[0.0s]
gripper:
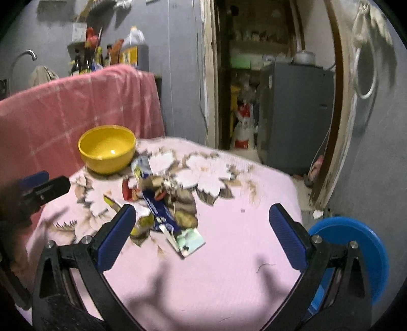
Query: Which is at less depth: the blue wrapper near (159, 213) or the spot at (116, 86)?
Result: blue wrapper near (159, 213)
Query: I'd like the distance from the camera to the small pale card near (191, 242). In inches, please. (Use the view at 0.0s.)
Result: 7.1
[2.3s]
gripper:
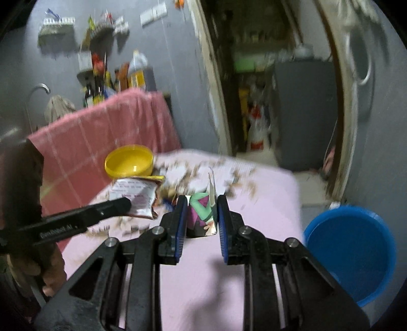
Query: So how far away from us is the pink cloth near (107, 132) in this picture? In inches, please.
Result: 15.9
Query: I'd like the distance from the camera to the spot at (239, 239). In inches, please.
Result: 2.8
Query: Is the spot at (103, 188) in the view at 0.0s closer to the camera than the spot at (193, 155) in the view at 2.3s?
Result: yes
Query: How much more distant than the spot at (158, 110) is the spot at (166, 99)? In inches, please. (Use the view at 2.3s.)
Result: 5.2
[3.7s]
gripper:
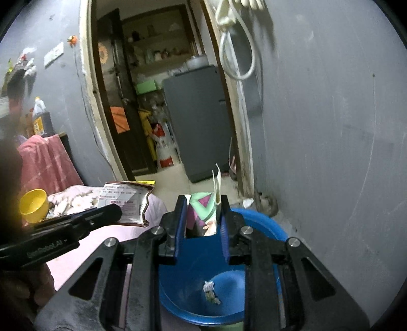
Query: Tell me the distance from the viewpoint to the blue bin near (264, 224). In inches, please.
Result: 11.3
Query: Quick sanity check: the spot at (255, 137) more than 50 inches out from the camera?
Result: no
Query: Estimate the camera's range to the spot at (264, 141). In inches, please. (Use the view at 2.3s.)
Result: 61.1
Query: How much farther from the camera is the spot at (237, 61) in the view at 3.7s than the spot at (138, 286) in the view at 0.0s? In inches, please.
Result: 19.9
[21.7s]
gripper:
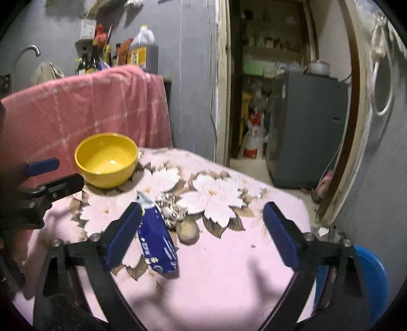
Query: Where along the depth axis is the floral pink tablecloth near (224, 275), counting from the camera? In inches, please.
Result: 5.7
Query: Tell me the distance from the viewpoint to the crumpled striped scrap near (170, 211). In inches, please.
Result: 8.3
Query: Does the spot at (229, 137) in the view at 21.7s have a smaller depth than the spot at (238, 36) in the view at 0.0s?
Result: yes
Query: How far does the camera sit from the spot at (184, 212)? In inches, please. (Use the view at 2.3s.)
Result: 3.9
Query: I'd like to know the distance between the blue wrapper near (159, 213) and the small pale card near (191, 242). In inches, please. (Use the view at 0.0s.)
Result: 2.3
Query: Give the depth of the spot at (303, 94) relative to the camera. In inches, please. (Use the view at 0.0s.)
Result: 31.3
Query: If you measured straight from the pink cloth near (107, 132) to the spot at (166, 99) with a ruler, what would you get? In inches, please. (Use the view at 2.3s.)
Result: 17.2
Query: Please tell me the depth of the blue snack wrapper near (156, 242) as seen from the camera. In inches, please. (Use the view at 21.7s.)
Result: 6.9
